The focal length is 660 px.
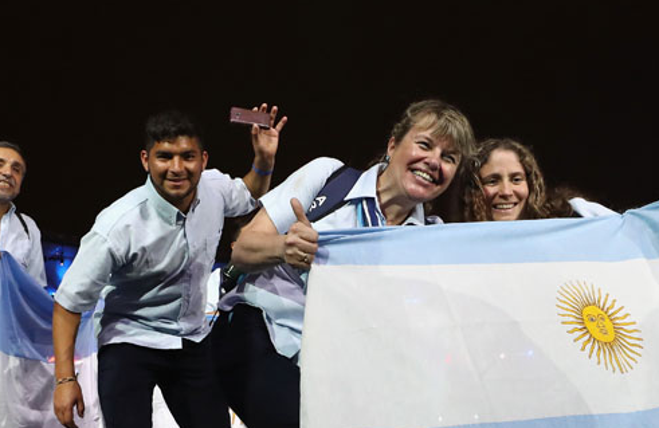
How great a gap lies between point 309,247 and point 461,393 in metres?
0.51

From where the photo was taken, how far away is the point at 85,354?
3.21 meters

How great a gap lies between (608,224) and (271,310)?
102cm

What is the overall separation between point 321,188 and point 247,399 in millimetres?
652

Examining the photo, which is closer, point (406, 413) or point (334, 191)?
point (406, 413)

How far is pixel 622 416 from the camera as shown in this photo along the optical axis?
1555 mm

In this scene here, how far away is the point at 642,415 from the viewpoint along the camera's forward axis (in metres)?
1.57

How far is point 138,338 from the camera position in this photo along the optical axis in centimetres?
227

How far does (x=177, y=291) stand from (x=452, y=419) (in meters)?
1.23

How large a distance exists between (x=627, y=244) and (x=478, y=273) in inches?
20.6

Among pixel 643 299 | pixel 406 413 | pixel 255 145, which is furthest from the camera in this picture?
pixel 255 145

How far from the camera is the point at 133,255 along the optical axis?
2.28 m

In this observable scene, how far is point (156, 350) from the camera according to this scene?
90.1 inches

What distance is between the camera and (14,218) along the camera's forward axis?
3.16 metres

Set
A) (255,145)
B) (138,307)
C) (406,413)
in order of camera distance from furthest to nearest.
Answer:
(255,145), (138,307), (406,413)

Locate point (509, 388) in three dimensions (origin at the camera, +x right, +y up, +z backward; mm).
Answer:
(434, -424, -1550)

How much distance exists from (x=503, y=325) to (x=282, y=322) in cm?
62

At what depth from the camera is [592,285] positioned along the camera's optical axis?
1.80 meters

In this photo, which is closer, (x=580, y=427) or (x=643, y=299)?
(x=580, y=427)

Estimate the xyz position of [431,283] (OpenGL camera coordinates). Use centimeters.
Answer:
(26, -18, -167)

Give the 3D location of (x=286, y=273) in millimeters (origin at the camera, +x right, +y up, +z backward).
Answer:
(-127, -181, -1939)

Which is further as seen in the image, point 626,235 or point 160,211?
point 160,211

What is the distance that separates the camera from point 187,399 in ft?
7.59
